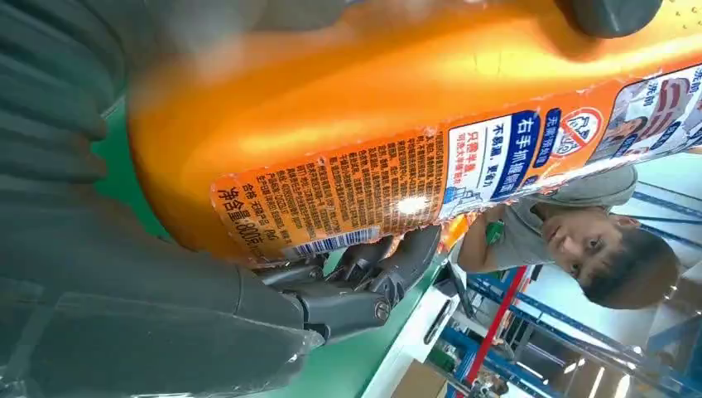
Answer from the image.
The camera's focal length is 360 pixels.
Compared with the spot at (x=119, y=165), is the spot at (x=411, y=300) farther from the camera?
Answer:
Yes
distance the spot at (x=411, y=300) and the spot at (x=119, y=165)
I need it in mm. Roughly is fine. Just the number.
Answer:
737
